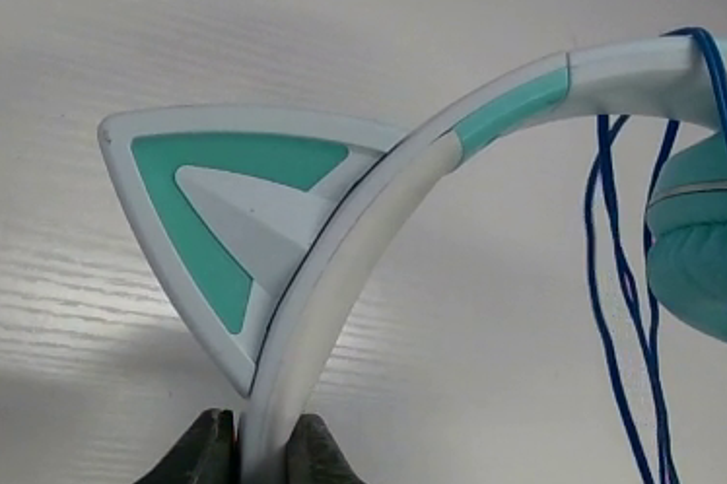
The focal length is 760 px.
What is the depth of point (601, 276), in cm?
35.7
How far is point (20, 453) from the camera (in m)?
0.23
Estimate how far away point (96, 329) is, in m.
0.25
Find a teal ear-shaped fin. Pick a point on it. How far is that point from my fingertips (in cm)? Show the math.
Where the fingertips would meet: at (261, 426), depth ≈ 14.9 cm
Teal ear-shaped fin: at (228, 187), depth ≈ 11.8 cm
Forward = object depth - fingertip depth = 11.8 - 14.9 = -3.1 cm
Right of the fingertips ≈ -0.4 cm
Down from the fingertips ≈ -4.0 cm
Straight-line distance = sqrt(forward^2 + right^2 + down^2) = sqrt((-3.1)^2 + (-0.4)^2 + (-4.0)^2) = 5.1 cm
